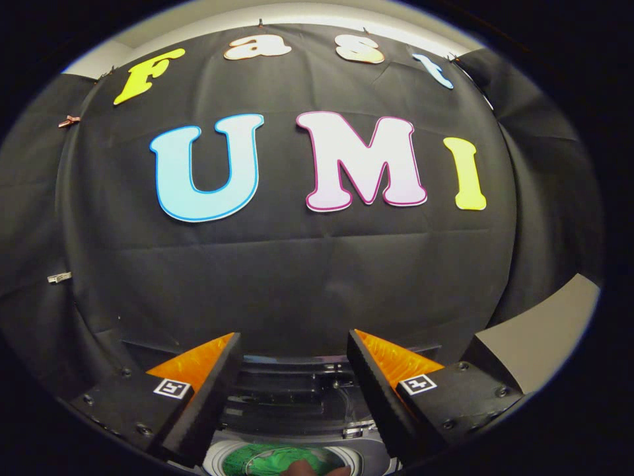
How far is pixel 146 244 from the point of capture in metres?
0.435

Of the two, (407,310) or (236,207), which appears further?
(407,310)

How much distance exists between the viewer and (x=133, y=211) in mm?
418

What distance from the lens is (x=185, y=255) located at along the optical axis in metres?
0.462

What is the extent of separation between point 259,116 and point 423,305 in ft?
2.580

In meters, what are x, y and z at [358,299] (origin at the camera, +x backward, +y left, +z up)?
(-0.555, -0.114, -0.187)

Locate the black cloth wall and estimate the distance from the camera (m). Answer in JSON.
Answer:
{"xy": [290, 277], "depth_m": 0.517}

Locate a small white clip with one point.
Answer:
(59,277)

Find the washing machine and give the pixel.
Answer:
(290, 396)

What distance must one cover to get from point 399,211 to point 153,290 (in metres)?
0.719

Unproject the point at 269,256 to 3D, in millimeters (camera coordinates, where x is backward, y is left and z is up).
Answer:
(-503, 113, -49)

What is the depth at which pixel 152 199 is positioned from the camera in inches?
16.92

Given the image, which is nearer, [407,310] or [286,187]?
[286,187]

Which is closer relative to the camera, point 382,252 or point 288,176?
point 288,176

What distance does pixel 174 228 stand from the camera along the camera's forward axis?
0.450 m

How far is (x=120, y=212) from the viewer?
408 millimetres

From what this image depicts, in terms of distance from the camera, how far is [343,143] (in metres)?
0.516

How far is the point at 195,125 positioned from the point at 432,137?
712 mm

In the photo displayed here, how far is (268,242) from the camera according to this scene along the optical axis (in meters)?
0.500

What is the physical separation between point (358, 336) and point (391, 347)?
2.7 cm
